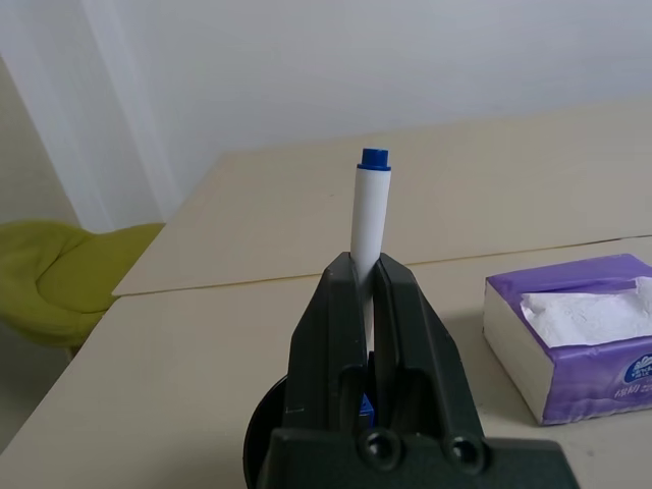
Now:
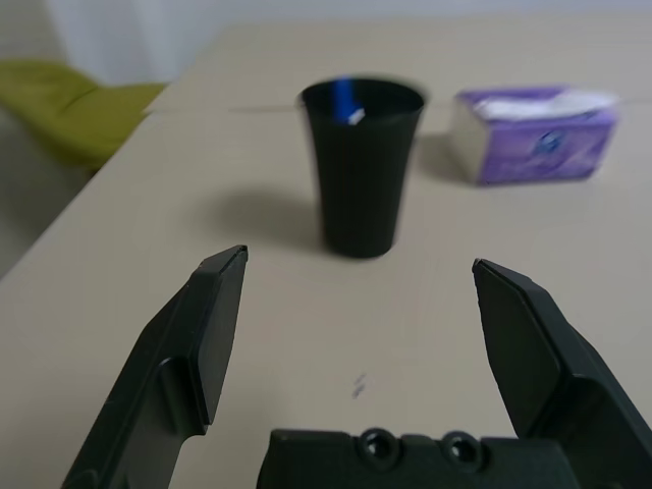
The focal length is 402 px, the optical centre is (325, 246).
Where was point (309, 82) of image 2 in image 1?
[301, 234]
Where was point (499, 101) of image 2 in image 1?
[559, 303]
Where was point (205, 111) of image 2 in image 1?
[180, 290]
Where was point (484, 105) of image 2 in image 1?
[539, 310]
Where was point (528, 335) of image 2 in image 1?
on the gripper
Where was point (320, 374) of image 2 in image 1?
out of view
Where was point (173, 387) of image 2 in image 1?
on the gripper
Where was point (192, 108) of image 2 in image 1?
[165, 286]
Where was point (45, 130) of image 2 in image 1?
[12, 312]
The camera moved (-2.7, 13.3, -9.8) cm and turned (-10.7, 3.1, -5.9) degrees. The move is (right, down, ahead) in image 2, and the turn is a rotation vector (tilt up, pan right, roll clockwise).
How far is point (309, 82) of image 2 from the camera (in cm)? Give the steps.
In image 1: (301, 234)
Lens distortion: small
With the camera's turn undone = (301, 234) rotated by (10.7, -3.1, 5.9) degrees = (284, 154)
Shift in y = 154 - 82 = 72 px
Pixels from centre = 154 - 246 = -92 px
Depth = (focal length * move down - pixels from centre * move ahead) / shift = (402 * 13.3 - (-92) * (-9.8)) / 72 = (5346.6 - 901.6) / 72 = 4445 / 72 = 61.7 cm
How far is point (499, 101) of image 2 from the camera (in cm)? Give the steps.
In image 1: (559, 303)
Lens distortion: small
With the camera's turn undone = (559, 303) rotated by (10.7, -3.1, 5.9) degrees = (525, 249)
Shift in y = 249 - 101 = 148 px
Pixels from centre = 249 - 246 = 3 px
Depth = (focal length * move down - pixels from centre * move ahead) / shift = (402 * 13.3 - 3 * (-9.8)) / 148 = (5346.6 - (-29.4)) / 148 = 5376 / 148 = 36.3 cm
